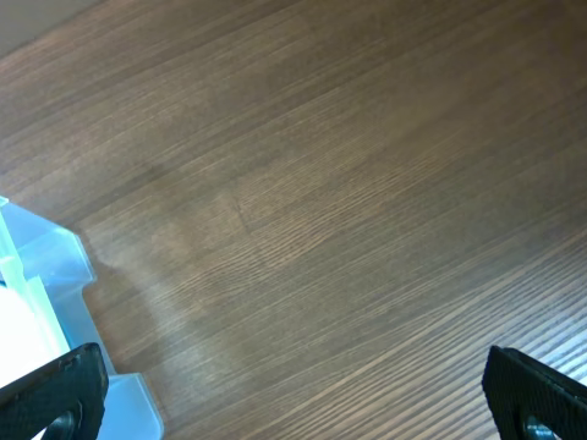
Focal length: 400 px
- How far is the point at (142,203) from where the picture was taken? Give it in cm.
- Approx. 42.0 cm.
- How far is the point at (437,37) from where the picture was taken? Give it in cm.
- Approx. 42.8 cm.
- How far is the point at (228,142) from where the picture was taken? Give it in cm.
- Approx. 42.5 cm.
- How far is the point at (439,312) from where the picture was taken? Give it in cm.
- Approx. 36.9 cm.
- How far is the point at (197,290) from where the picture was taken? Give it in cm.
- Approx. 39.5 cm.
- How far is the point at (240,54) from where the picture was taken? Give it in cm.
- Approx. 44.6 cm.
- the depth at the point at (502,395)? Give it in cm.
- Approx. 8.7 cm.
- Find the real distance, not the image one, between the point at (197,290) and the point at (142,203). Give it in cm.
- Approx. 11.0 cm.
